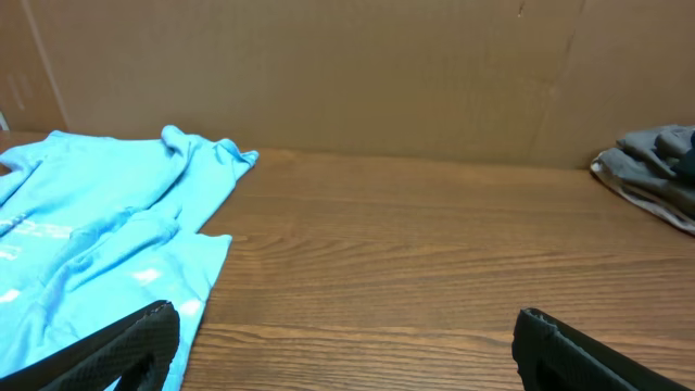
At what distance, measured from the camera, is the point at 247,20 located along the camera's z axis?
1.673 ft

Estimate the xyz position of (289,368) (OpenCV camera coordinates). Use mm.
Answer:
(-44, 129, 263)

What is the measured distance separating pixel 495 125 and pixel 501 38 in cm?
14.4

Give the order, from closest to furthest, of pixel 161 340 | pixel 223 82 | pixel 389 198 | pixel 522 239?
pixel 161 340, pixel 522 239, pixel 389 198, pixel 223 82

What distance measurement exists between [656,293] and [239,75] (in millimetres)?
605

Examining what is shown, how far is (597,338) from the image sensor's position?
0.313 m

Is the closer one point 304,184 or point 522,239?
point 522,239

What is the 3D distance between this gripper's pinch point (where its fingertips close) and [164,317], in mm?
46

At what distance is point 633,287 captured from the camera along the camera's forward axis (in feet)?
1.240

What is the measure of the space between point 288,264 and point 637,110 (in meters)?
0.672

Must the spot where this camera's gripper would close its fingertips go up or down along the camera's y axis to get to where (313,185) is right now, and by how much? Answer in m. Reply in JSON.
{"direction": "up", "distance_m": 0.050}

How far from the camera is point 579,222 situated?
1.600 ft

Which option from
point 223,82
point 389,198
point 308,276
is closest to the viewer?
point 308,276

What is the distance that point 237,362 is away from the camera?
263mm

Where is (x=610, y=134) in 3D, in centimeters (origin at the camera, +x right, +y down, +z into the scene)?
(48.3, -11.5, 64.3)

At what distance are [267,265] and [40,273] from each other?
187 mm

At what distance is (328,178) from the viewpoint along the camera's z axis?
0.536 m

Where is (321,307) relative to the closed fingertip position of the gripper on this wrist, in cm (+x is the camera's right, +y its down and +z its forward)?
(-2.3, 6.6, 22.1)

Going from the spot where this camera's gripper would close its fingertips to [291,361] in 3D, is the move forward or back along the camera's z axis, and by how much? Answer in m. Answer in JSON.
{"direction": "forward", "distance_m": 0.173}

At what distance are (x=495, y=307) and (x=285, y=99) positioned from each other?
0.432 m

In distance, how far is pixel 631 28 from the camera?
55.2 centimetres

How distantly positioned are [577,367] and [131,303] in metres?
0.302

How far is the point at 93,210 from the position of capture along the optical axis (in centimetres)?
39.2

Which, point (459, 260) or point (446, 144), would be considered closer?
point (459, 260)

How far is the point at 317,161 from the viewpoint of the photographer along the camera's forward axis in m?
0.584

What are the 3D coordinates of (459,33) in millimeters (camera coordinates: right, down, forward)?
(170, -250, 537)

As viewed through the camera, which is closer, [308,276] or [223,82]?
[308,276]
